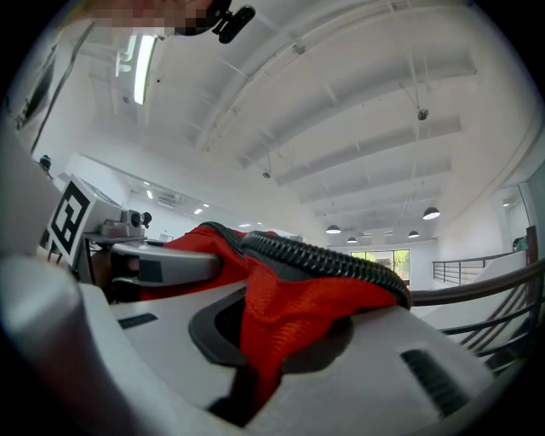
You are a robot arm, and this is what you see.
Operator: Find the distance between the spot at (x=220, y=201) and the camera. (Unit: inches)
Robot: Roughly 135.5 inches
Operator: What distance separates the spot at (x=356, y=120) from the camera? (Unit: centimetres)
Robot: Roughly 204.1 centimetres
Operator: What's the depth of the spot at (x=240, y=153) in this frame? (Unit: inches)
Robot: Roughly 131.2 inches
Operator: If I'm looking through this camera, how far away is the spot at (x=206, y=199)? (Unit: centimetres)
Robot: Roughly 317.8 centimetres
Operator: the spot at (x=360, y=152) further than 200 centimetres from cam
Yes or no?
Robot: Yes
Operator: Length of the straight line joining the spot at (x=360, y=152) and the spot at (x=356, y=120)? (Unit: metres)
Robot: Roughly 0.957 metres
